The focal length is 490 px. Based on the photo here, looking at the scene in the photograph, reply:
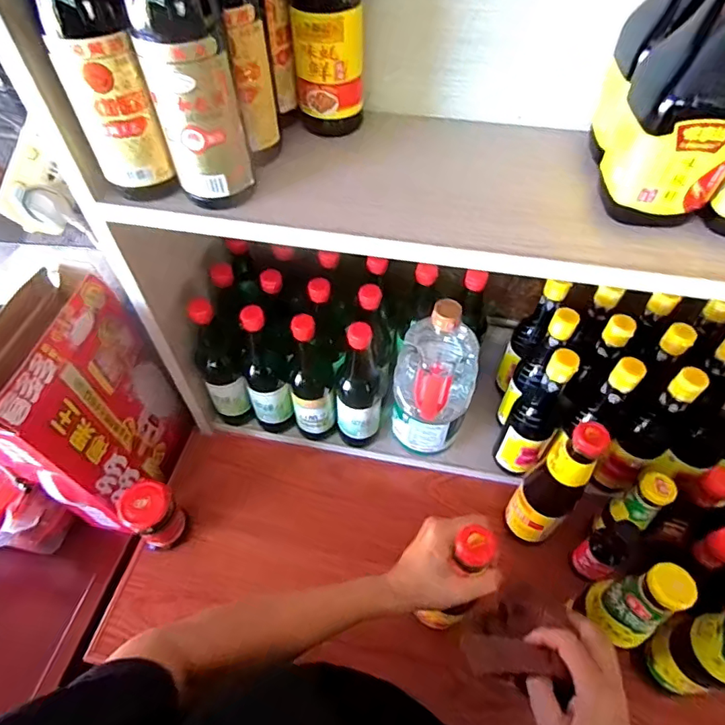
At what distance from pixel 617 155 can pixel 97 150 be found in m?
0.46

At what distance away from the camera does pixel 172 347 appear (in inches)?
26.20

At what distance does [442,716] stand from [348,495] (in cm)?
31.8

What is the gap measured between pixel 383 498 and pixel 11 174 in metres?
0.65

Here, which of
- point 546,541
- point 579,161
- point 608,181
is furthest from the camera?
point 546,541

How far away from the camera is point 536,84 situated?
0.49 meters

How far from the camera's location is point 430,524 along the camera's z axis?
496mm

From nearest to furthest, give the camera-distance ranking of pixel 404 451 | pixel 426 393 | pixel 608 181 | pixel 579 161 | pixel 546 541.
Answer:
1. pixel 608 181
2. pixel 579 161
3. pixel 426 393
4. pixel 546 541
5. pixel 404 451

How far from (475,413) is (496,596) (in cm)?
36.3

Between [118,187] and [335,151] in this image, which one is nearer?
[118,187]

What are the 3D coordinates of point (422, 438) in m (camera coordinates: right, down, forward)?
(0.089, 0.112, 0.723)

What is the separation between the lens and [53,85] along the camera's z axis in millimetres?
388

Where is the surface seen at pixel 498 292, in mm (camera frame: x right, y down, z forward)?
(221, -113, 790)

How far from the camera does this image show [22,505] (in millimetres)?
648

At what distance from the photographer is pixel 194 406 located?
780mm

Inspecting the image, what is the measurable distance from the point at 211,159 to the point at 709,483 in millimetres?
655

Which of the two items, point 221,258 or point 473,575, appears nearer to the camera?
point 473,575

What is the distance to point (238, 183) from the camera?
1.437 ft

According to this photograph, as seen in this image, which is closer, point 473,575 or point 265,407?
point 473,575

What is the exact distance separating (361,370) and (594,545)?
0.38 metres

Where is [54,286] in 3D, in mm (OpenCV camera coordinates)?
(-395, -98, 626)

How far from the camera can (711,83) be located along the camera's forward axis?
1.155 ft

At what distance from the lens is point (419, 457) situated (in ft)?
2.65
